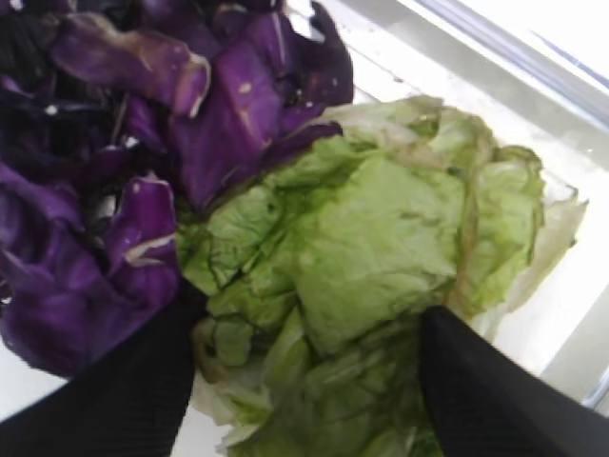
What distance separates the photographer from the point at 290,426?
0.116 meters

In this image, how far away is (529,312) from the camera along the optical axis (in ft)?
0.484

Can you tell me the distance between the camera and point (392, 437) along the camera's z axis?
0.111 m

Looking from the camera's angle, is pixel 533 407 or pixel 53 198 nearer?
pixel 533 407

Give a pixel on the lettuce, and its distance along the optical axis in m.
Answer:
(362, 248), 0.104 m

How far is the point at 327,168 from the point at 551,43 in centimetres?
7.7

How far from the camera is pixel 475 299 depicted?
0.413 feet

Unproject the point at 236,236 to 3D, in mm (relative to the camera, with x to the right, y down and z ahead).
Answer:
(-18, 6, 120)

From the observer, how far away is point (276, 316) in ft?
0.393

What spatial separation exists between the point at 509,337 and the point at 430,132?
0.074m

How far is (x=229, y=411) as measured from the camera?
5.22 inches

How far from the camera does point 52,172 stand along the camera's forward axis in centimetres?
11.8

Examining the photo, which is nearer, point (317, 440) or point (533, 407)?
point (533, 407)

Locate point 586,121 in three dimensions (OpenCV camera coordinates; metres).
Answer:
(0.079, -0.026, 0.132)

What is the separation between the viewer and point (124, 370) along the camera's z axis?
85mm

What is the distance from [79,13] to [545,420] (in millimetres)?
123

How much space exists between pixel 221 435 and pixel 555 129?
0.143 meters
